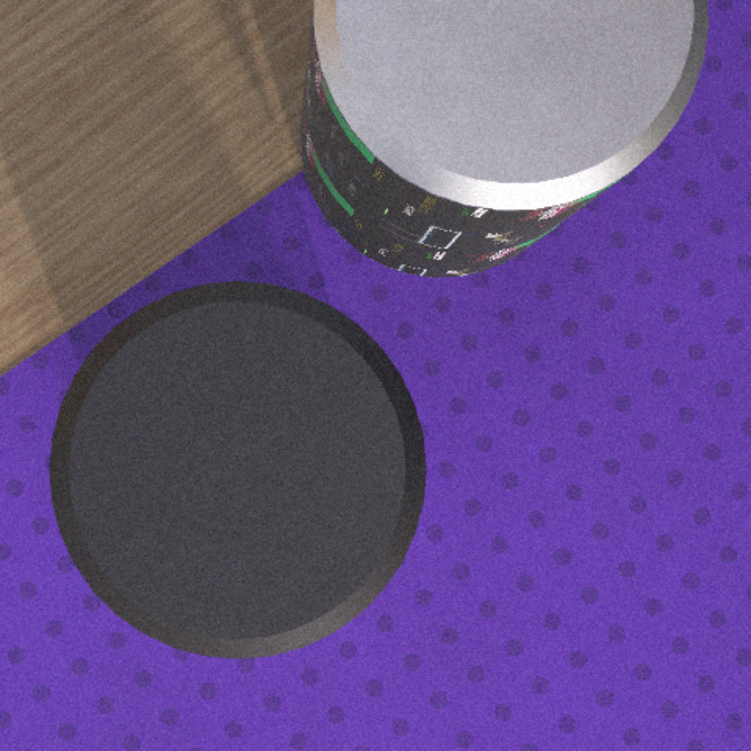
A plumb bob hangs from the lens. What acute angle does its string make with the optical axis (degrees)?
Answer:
6
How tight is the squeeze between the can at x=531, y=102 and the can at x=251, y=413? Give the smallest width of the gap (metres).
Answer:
0.03
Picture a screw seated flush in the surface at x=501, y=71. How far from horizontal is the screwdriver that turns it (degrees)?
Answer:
90
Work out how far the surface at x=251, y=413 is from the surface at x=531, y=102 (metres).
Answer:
0.08
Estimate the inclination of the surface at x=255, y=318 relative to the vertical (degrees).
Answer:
90
